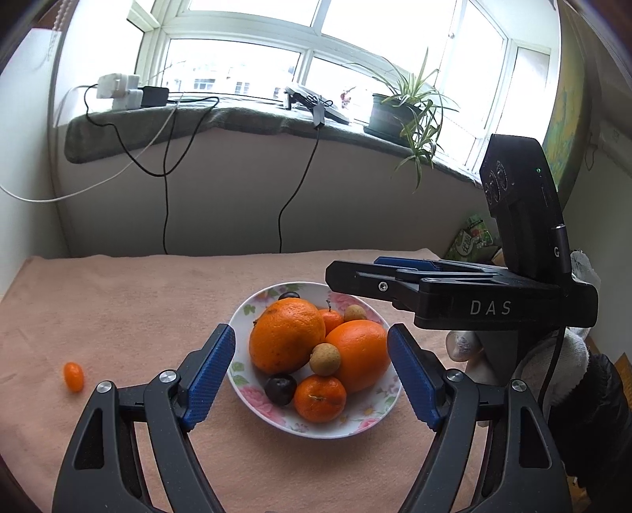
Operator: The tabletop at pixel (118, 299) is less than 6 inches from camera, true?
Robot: no
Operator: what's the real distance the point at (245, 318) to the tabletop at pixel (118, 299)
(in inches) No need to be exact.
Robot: approx. 7 inches
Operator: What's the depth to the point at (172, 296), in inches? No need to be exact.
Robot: approx. 10 inches
